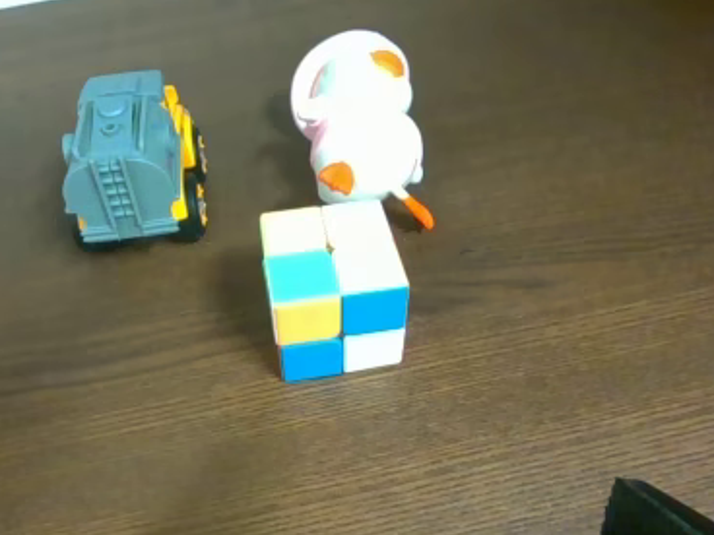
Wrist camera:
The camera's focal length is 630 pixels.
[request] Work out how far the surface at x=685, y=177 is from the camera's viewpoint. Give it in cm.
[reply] 35.9 centimetres
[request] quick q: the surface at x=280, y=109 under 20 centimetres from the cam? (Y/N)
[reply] N
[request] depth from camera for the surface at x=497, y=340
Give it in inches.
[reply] 11.0 inches
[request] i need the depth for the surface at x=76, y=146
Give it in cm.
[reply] 26.4 centimetres
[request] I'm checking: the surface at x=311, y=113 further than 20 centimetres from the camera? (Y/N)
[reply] Y
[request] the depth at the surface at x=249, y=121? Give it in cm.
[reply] 39.4 centimetres
